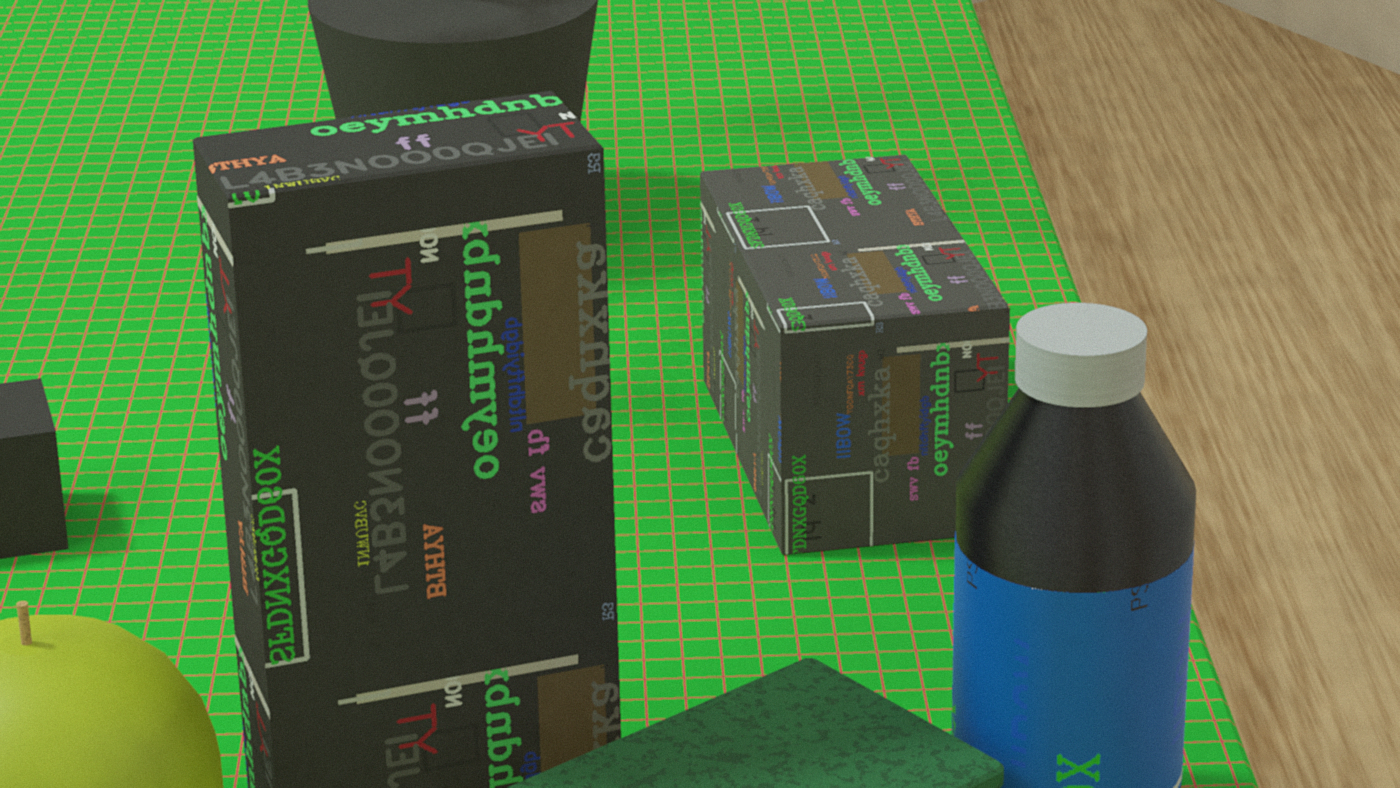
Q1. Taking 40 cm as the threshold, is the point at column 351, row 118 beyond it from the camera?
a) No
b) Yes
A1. b

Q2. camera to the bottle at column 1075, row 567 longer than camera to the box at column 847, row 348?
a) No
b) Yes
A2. a

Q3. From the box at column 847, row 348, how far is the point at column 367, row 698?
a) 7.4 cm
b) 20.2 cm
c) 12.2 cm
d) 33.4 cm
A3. b

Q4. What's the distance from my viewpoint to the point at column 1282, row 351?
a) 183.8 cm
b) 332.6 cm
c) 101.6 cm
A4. b

